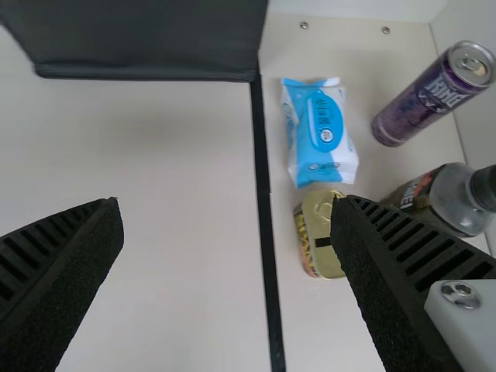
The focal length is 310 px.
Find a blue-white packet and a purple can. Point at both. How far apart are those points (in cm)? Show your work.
Blue-white packet: pixel (319, 132), depth ≈ 37.0 cm
Purple can: pixel (422, 101), depth ≈ 34.6 cm
Offset across the image ≈ 11.7 cm
Depth offset = 37.0 − 34.6 = 2.4 cm
Distance = √(offset across the image² + depth offset²) = √(11.7² + 2.4²) = 11.9 cm
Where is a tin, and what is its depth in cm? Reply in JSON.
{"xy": [322, 233], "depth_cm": 34.4}
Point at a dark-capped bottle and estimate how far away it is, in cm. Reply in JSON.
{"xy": [442, 198], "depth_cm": 28.9}
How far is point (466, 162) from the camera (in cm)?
46.1
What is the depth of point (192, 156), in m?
0.40
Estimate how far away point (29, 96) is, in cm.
39.5
